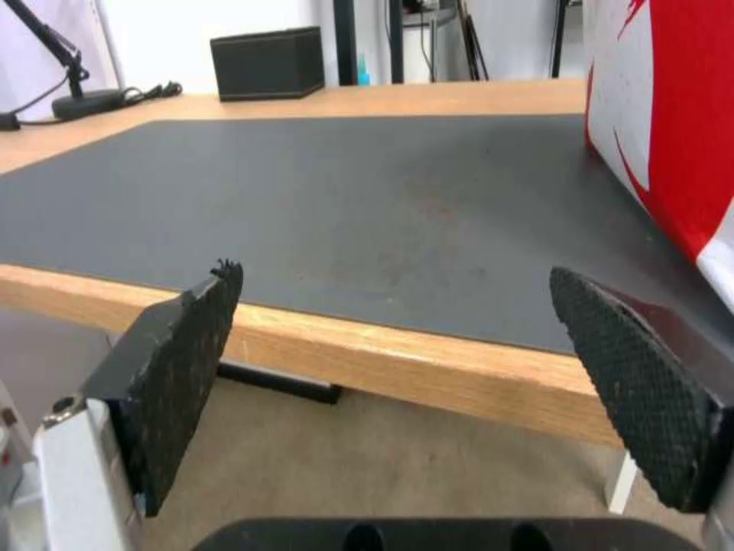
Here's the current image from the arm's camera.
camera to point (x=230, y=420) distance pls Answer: 1258 mm
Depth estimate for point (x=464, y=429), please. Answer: 1128 mm
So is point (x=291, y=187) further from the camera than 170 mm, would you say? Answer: Yes
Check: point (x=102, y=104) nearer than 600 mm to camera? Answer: No
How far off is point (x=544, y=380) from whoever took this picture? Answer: 205 mm
